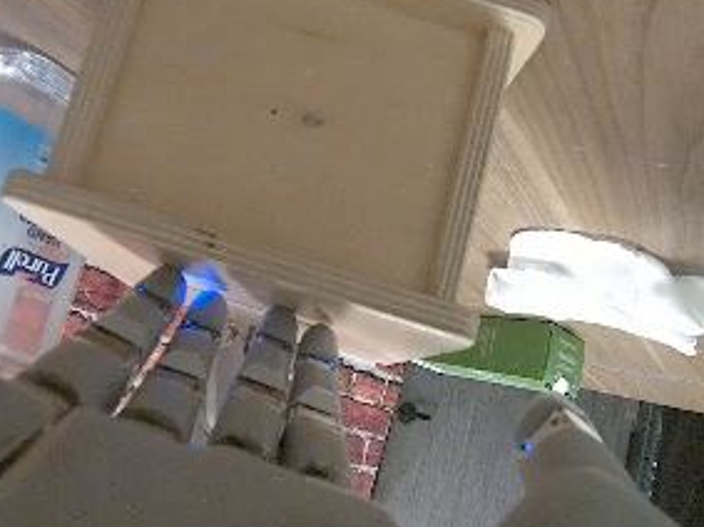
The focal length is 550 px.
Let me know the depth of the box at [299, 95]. About 15.7 centimeters.
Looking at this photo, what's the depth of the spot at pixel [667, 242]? It's about 33.6 centimeters away.
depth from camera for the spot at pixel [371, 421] That's 127.4 centimeters.
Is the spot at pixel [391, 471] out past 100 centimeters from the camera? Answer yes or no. yes
